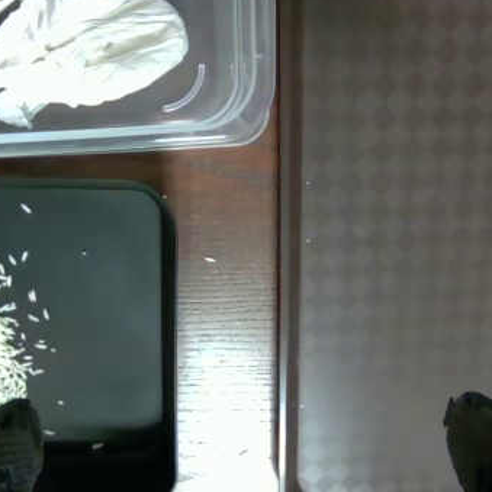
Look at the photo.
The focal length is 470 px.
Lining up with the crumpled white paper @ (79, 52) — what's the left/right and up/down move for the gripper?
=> left: 2.9 inches, up: 2.4 inches
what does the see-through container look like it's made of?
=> Clear plastic
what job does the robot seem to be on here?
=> Possibly scooping or cleaning up grains
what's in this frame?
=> A clear plastic container with crumpled white material sits above a dark tray of scattered white grains on a brown wooden surface, with a patterned brown panel to the right.
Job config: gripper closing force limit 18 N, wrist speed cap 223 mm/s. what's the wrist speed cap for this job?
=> The wrist speed cap is 223 mm/s.
